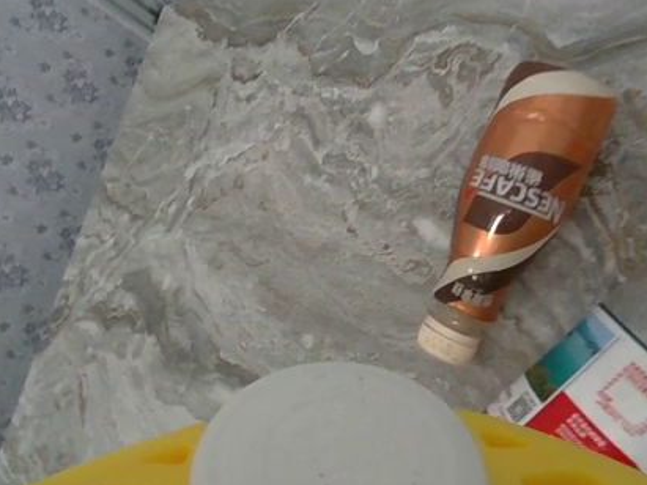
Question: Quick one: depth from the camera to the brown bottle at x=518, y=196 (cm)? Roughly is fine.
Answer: It's about 30 centimetres away.

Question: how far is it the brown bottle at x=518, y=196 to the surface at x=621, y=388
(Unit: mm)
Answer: The distance is about 103 millimetres.

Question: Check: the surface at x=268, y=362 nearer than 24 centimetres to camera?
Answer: no

